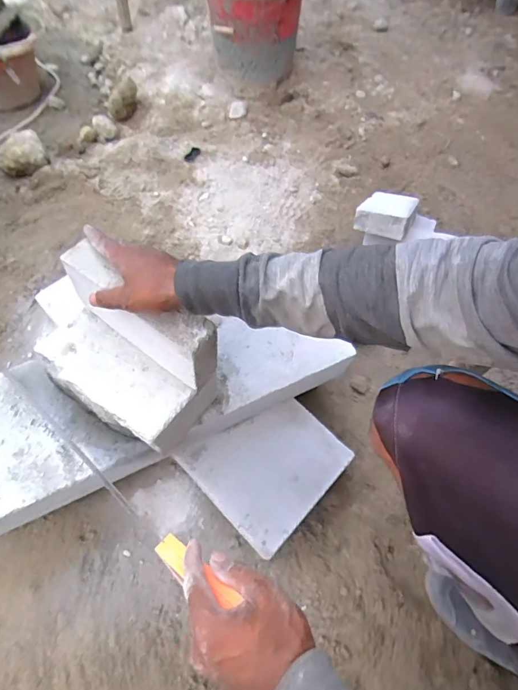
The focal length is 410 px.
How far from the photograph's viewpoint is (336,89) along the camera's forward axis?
51.41 inches

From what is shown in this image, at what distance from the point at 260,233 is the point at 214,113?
0.564 m

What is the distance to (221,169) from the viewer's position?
107.8 centimetres

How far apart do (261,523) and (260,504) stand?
2.5cm

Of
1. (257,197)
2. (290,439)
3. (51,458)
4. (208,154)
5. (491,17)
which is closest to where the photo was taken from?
(51,458)

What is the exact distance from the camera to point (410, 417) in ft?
1.173

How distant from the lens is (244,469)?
63.1 centimetres

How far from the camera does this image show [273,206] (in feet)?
3.313

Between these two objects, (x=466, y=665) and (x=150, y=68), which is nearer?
(x=466, y=665)

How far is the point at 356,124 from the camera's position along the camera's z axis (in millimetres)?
1190

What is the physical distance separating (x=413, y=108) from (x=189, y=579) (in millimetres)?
1391

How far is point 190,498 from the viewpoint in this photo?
2.248ft

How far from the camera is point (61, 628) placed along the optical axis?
596 millimetres

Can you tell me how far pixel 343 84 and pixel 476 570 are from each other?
1.438m

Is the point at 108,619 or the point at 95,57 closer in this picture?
the point at 108,619

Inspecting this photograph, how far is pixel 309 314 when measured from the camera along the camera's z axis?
0.361 metres

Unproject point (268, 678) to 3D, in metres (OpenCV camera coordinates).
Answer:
(0.007, 0.250, 0.325)

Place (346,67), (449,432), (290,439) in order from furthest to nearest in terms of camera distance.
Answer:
1. (346,67)
2. (290,439)
3. (449,432)

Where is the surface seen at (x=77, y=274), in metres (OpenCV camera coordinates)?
(-0.202, -0.080, 0.454)

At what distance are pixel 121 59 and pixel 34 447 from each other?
4.969 ft

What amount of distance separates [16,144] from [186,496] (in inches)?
40.97

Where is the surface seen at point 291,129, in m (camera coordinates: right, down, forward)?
(0.098, -0.656, 1.209)

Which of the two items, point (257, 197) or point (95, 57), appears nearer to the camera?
point (257, 197)
